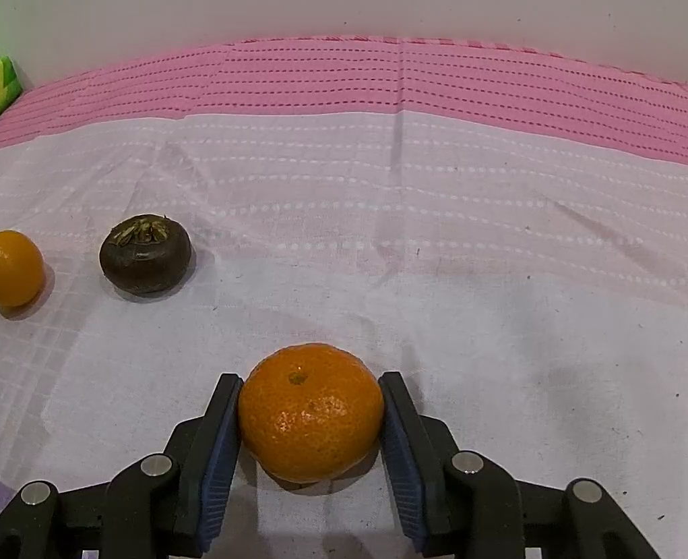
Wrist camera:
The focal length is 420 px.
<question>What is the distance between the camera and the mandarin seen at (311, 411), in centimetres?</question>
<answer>It's about 9.3 centimetres away.</answer>
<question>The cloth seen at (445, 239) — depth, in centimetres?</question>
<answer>The depth is 16.7 centimetres.</answer>
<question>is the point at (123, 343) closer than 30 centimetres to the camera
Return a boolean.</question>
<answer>true</answer>
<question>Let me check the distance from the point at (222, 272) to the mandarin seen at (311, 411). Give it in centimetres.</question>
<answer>It comes to 8.6 centimetres.</answer>
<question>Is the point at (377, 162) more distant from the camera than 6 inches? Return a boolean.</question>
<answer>true</answer>
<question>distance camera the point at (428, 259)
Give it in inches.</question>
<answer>I'd say 6.3 inches.</answer>
